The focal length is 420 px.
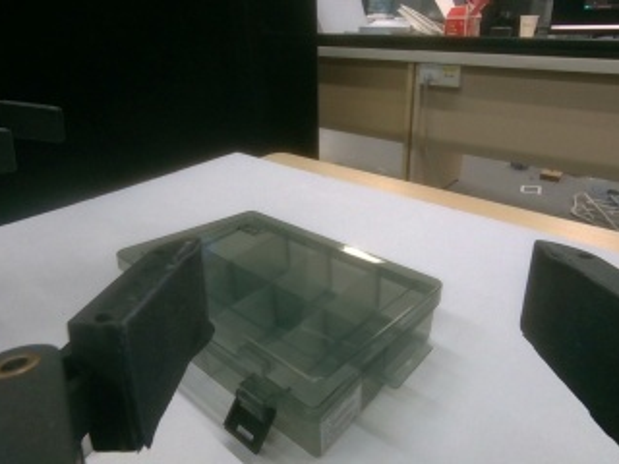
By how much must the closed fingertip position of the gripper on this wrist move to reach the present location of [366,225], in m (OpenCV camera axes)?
(0.050, -0.014, 0.353)

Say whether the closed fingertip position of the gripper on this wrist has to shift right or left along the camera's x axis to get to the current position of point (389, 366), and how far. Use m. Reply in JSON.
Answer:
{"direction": "right", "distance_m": 0.031}

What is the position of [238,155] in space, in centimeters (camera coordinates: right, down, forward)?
(-11.6, -12.6, 70.1)

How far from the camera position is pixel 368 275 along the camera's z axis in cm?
30.3

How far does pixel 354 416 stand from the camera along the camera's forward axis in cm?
23.9

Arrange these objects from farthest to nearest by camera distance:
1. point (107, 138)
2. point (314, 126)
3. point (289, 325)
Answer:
point (314, 126) → point (107, 138) → point (289, 325)

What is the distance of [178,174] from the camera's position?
24.85 inches

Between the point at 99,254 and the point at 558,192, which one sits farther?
the point at 558,192

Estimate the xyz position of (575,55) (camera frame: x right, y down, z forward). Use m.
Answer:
(0.856, -0.570, 1.309)

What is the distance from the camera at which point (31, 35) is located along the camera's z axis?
673 mm

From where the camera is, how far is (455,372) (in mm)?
271

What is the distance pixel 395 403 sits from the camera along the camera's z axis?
0.253m

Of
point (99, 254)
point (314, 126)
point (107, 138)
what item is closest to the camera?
point (99, 254)

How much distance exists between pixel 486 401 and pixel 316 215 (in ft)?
0.953

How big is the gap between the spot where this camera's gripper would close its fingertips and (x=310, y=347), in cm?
17.1

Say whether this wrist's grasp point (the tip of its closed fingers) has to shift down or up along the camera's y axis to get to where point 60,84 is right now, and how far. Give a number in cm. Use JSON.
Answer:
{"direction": "up", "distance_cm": 25.8}

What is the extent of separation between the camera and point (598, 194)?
1.981 m

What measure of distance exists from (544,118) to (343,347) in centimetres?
150.3

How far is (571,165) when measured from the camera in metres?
1.451

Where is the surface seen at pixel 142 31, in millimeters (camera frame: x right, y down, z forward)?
(-322, -386, 819)

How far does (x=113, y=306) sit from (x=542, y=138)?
1.692 metres

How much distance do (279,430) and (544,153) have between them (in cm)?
158.4

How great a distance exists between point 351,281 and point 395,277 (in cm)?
4.5

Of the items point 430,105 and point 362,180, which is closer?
point 362,180

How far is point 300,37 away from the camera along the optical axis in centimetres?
120.7

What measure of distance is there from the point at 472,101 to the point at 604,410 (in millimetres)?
1699

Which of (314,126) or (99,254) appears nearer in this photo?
(99,254)
